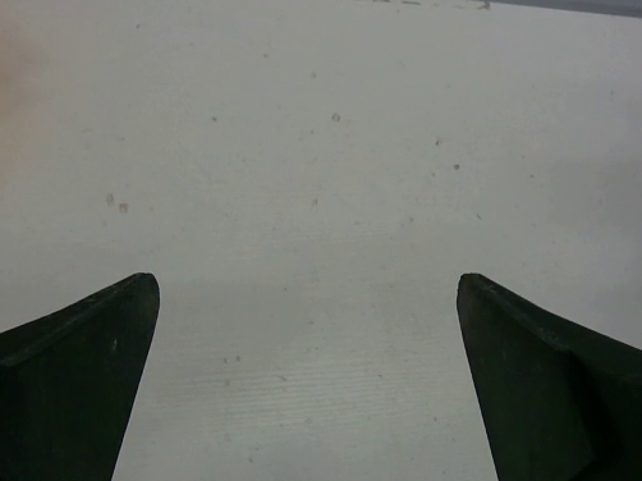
Using depth, how far is the spot at (200, 424) from the spot at (26, 233)? [centimetres]

About 16.5 cm

Give me the depth of the spot at (297, 175). [centimetres]

About 37.9 cm

The spot at (453, 317) vs the spot at (200, 424): how much deeper into the scene is the first? [centimetres]

About 6.2 cm

From the camera, how far is the spot at (490, 422)? [centimetres]

About 12.5 cm

